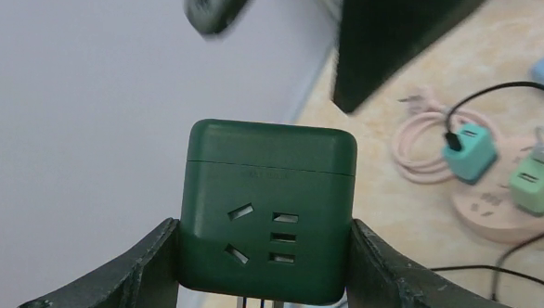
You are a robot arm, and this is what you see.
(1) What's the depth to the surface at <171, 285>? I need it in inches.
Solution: 4.8 in
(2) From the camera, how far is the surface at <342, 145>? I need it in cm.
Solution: 12.5 cm
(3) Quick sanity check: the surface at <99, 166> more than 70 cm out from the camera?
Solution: no
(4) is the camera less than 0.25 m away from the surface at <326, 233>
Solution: yes
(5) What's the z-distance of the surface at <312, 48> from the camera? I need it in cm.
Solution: 79.2 cm
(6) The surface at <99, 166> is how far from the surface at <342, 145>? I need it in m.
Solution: 0.472 m
